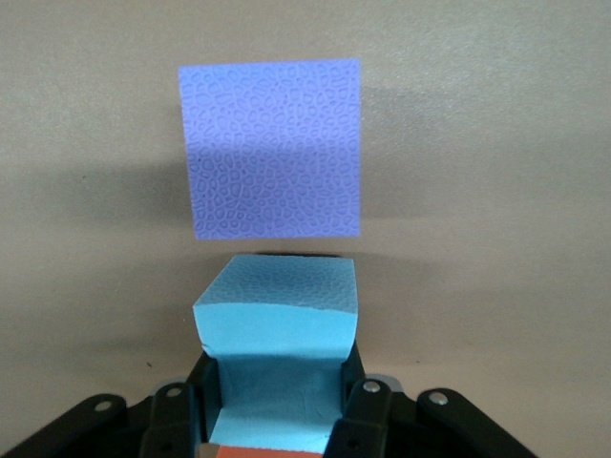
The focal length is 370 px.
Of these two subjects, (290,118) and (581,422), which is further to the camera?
(581,422)

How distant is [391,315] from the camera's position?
7.94 inches

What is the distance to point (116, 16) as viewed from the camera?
0.17 metres

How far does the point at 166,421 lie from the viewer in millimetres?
103

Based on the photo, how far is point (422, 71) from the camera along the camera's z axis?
0.17 m

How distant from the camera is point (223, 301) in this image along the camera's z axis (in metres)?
0.14

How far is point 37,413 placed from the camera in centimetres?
22.8

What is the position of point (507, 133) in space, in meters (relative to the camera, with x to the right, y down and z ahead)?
(0.096, -0.047, 0.176)

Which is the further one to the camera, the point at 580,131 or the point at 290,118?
the point at 580,131

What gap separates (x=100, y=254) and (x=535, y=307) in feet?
0.78

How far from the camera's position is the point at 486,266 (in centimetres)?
19.2

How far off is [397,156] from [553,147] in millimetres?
75

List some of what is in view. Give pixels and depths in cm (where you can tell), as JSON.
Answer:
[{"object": "orange block", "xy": [266, 452]}, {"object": "purple block", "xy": [275, 149], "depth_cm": 13.2}]

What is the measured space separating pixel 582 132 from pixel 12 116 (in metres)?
0.28

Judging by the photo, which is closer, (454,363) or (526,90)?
(526,90)

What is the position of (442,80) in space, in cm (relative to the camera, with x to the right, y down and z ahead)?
(6.3, -7.0, 17.2)

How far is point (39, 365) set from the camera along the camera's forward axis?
220mm

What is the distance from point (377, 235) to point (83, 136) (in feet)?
0.52
